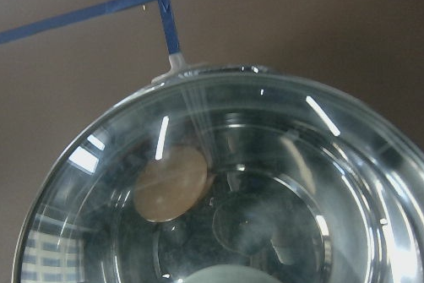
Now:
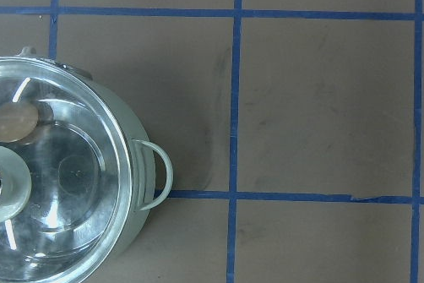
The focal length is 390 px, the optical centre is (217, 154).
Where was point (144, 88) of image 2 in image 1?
[333, 73]
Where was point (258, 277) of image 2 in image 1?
out of view
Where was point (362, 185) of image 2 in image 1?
out of view
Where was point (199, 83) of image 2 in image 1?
[421, 41]
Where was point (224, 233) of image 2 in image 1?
out of view
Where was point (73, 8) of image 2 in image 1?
out of view
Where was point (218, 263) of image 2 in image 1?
out of view
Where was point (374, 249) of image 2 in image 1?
out of view
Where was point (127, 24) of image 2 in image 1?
out of view
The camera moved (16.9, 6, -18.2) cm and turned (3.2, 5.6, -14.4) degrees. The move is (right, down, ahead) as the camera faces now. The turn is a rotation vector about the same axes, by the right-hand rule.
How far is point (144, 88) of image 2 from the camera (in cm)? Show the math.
In image 1: (333, 73)
Lens distortion: small
Without the rotation = (333, 73) rotated by (-3.2, -5.6, 14.4) degrees = (305, 123)
Parallax in x = 305 − 144 = 161 px
Pixels from centre = 305 − 217 = 88 px
Depth = (focal length × move right − pixels from centre × move ahead) / parallax = (390 × 16.9 − 88 × (-18.2)) / 161 = (6591 − (-1601.6)) / 161 = 8192.6 / 161 = 50.9 cm
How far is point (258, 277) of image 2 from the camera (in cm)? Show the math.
In image 1: out of view, so can't triangulate
Depth by eye ≈ 50.7 cm
